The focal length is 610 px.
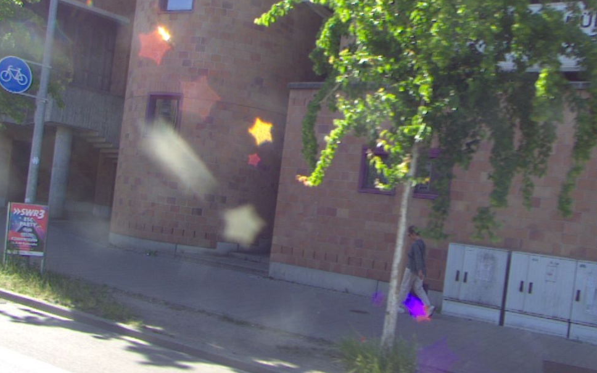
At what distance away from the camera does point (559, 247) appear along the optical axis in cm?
1121

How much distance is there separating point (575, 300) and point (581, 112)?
4899 millimetres

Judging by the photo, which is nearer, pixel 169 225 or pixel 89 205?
pixel 169 225

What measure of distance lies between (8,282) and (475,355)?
24.3 feet

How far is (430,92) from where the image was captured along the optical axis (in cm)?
582

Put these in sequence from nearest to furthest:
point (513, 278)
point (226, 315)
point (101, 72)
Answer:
point (226, 315) < point (513, 278) < point (101, 72)

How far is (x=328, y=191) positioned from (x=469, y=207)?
3253 millimetres

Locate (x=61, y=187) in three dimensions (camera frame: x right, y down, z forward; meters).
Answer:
(-8.94, 0.06, 23.21)

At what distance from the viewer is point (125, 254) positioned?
1629 centimetres

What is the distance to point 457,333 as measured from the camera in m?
9.85

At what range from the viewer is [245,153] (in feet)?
54.8

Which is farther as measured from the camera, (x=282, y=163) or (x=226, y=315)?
(x=282, y=163)

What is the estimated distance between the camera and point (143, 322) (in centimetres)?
834

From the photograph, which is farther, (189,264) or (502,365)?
(189,264)

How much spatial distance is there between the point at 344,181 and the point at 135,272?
495 cm

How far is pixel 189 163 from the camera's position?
1653cm

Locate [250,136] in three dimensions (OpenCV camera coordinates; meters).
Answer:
(-1.30, -1.29, 16.79)

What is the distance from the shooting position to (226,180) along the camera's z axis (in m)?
16.5

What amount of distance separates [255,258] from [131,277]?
443 cm

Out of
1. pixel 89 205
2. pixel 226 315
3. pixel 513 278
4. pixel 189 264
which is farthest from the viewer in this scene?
pixel 89 205

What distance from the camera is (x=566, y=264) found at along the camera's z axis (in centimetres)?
1074

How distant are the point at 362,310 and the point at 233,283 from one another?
3115 mm

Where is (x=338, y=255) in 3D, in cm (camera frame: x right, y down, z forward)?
(92, 150, 1358)
